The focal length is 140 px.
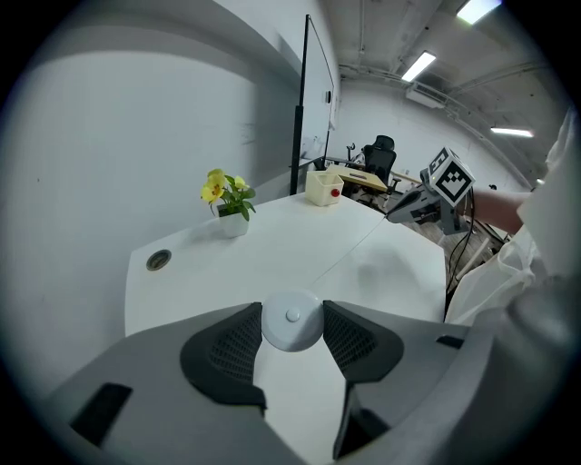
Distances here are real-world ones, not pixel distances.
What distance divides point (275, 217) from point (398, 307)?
38.6 cm

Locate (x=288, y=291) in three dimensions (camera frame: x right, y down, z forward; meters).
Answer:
(-0.002, 0.047, 0.104)

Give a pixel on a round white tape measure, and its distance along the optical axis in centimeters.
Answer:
(291, 321), 8.7 centimeters

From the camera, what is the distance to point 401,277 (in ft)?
0.839

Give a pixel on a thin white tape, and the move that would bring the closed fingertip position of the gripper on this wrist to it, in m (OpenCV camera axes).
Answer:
(362, 239), offset (0.198, -0.037, 0.252)

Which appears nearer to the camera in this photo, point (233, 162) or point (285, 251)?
point (285, 251)

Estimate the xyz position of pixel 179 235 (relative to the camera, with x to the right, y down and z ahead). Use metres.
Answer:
(-0.308, 0.006, 0.318)

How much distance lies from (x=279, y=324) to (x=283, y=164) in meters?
1.391

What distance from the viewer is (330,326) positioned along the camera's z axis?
8.0 cm

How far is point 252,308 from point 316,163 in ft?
6.931

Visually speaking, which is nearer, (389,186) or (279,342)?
(279,342)

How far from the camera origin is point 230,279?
9.34 inches

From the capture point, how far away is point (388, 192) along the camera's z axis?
1.939 m

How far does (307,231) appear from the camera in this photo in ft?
1.229

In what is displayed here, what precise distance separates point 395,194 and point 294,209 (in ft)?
15.076

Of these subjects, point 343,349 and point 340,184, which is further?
point 340,184

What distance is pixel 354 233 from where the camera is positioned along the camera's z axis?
0.380m

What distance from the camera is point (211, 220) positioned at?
387 mm

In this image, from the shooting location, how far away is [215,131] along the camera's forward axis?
48.5 centimetres
